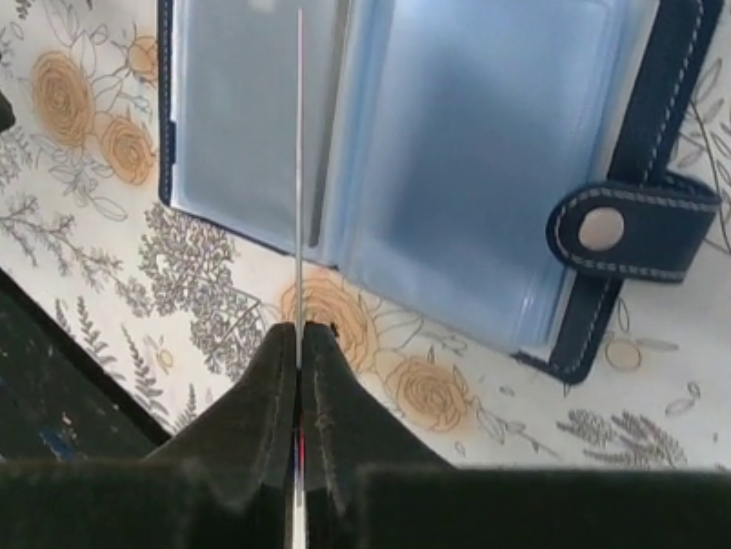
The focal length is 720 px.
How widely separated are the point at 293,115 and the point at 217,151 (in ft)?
0.116

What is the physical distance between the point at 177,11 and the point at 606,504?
21.8 cm

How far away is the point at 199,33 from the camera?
0.217 metres

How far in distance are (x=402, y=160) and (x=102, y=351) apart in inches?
7.83

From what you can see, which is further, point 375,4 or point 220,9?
point 220,9

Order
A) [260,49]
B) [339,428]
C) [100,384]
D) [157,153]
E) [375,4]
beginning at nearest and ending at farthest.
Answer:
[339,428]
[375,4]
[260,49]
[157,153]
[100,384]

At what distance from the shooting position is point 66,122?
0.285 meters

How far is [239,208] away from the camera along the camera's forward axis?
23.5cm

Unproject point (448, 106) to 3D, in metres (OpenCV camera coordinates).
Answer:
(0.021, -0.043, 0.183)

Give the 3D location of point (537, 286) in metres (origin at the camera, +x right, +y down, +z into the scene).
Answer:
(0.044, 0.003, 0.186)

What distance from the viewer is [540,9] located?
16.4 centimetres

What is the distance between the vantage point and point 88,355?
0.344m

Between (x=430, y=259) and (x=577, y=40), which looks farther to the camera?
(x=430, y=259)

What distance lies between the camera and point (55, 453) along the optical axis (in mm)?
384

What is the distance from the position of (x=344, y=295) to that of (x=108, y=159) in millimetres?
117

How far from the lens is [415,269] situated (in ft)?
0.664

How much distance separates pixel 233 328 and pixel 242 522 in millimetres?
235

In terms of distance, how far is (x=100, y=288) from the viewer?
1.022 ft

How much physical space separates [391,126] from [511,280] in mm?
52

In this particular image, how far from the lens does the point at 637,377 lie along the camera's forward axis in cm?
19.6

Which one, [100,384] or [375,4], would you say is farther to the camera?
[100,384]

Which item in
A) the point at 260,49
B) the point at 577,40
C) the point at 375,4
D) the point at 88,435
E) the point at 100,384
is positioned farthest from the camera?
the point at 88,435

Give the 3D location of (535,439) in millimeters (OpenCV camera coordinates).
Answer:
(51, 49, 220)
